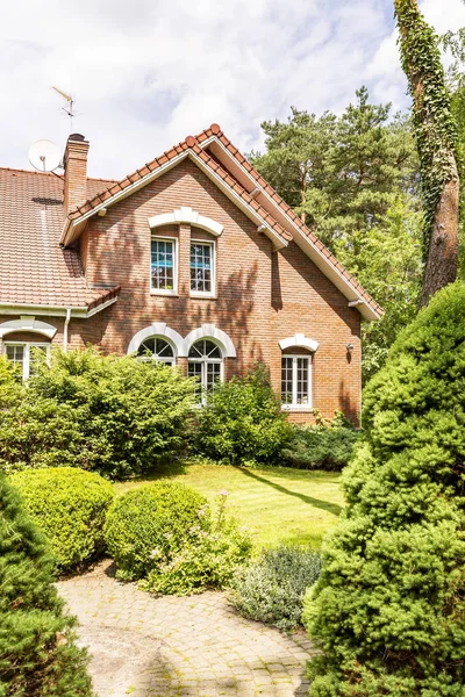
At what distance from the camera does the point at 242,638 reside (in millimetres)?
4828

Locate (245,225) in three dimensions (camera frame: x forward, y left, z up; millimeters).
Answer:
(16953, -394, 3619)

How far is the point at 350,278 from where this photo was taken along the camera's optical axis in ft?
60.3

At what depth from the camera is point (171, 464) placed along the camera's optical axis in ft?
46.5

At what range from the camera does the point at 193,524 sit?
20.8 feet

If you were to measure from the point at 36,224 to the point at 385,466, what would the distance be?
647 inches

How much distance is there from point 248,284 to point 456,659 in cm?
1452

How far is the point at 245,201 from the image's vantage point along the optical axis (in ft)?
54.5

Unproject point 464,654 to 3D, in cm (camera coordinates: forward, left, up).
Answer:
(271, -109, -144)

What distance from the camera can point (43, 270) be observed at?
15.4 meters

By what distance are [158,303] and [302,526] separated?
8894 millimetres

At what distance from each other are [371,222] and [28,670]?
127 feet

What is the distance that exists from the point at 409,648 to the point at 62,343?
12.9m

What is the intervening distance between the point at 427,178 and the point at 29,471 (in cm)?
818

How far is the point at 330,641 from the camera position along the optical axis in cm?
302

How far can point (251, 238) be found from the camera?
669 inches

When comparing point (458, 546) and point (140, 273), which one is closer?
point (458, 546)

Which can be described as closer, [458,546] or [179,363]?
[458,546]

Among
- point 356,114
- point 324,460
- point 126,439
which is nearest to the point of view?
point 126,439

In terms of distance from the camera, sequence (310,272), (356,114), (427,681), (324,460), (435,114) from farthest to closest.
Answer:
(356,114) > (310,272) > (324,460) > (435,114) > (427,681)

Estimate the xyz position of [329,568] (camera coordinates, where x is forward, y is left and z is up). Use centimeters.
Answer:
(306, -52, -117)

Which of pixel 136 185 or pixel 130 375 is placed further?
pixel 136 185

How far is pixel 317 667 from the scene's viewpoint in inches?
125
